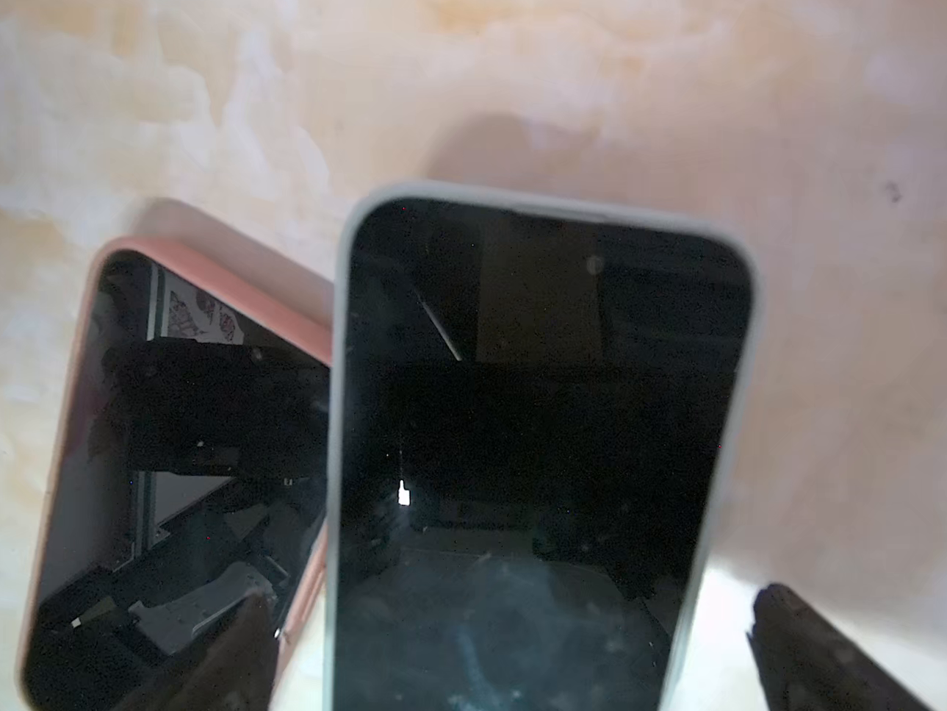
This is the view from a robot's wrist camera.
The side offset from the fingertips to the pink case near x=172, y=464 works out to 80 millimeters left.
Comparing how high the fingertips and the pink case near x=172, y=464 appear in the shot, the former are lower.
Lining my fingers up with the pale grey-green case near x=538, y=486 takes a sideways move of 6 millimeters right.
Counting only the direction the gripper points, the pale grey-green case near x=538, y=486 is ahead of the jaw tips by 11 millimeters.
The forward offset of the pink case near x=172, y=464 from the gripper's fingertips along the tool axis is 31 millimeters.
